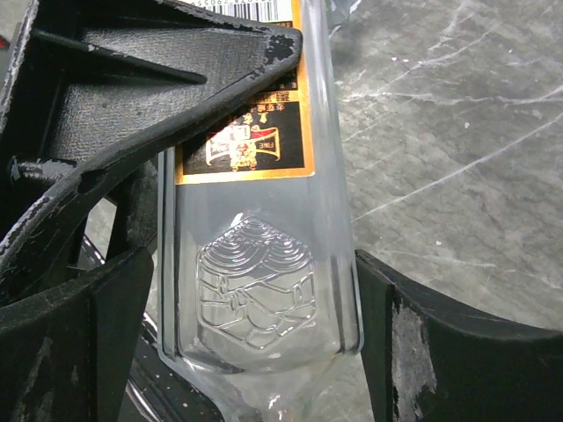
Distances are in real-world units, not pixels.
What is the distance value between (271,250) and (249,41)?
68mm

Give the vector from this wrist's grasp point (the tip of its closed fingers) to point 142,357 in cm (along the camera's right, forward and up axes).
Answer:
(-13.5, 24.8, -13.7)

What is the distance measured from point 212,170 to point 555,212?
31.4cm

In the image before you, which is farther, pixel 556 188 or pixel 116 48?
pixel 556 188

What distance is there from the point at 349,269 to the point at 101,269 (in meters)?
0.077

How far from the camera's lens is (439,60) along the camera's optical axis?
0.361m

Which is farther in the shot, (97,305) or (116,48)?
(116,48)

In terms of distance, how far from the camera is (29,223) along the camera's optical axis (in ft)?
0.309

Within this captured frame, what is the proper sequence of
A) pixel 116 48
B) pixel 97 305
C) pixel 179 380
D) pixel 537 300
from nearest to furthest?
pixel 97 305, pixel 116 48, pixel 537 300, pixel 179 380

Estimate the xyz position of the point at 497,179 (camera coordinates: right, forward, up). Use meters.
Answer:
(0.184, 0.334, 0.027)

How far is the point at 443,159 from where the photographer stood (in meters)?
0.348

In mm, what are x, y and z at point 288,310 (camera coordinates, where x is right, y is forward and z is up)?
(2, 118, -31)

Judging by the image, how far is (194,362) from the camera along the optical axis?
11.5cm

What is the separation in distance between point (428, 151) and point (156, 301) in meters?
0.314

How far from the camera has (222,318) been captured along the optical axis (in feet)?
0.380

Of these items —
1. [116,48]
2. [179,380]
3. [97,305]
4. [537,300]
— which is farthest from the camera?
[179,380]

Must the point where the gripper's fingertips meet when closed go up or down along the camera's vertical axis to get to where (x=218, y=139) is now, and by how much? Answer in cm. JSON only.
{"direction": "up", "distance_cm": 4.2}

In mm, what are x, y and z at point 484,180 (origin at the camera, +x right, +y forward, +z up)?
(174, 337, 26)

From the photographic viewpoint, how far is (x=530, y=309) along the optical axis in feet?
1.031

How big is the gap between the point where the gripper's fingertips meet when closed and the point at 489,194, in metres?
0.268

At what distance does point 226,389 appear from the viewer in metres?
0.118

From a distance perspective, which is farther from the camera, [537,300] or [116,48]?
[537,300]

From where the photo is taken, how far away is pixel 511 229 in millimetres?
326

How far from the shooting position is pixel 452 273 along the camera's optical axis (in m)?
0.333

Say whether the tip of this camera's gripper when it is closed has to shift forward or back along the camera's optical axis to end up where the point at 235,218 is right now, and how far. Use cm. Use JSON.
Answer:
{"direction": "back", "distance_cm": 2.8}

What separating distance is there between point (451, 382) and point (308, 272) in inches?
2.26

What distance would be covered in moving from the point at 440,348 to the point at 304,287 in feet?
0.171
